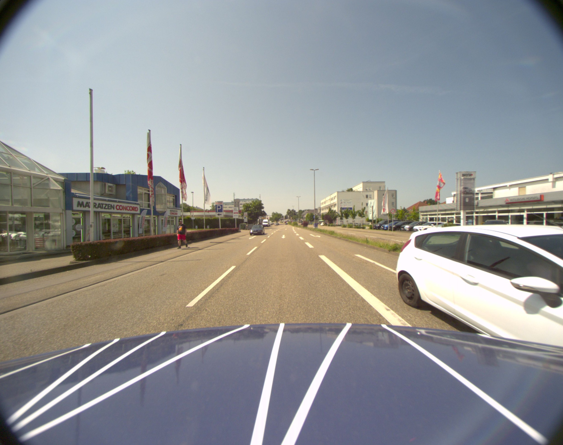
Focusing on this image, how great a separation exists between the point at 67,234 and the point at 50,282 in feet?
33.9

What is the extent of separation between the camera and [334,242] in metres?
15.3

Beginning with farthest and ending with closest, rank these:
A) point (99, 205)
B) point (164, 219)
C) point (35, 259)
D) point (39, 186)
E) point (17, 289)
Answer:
point (164, 219) → point (99, 205) → point (39, 186) → point (35, 259) → point (17, 289)

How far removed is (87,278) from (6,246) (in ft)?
34.9

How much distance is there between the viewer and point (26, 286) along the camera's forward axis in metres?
5.58

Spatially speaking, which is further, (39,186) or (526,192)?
(526,192)

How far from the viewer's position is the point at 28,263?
30.6 ft

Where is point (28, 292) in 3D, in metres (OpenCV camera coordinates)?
(-6.54, 1.75, 5.09)

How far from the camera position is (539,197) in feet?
64.7

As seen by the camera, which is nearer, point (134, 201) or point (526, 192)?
point (134, 201)

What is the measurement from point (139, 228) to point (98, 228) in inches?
178

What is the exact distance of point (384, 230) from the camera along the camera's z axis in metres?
33.1

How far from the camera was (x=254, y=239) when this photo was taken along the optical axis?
67.0ft

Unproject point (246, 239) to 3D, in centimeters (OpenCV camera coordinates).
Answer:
(-373, 153, 2067)

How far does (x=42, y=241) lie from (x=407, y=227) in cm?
3667

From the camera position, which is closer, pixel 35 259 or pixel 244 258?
pixel 244 258

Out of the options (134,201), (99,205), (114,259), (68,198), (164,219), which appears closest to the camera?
(114,259)

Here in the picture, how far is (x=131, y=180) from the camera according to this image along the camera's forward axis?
19.5m

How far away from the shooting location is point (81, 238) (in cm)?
1635

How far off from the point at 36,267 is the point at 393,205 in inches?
3545

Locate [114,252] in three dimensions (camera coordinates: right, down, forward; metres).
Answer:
(-7.53, 1.22, 8.85)

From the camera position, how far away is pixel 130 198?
1944 cm

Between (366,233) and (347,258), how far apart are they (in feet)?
75.3
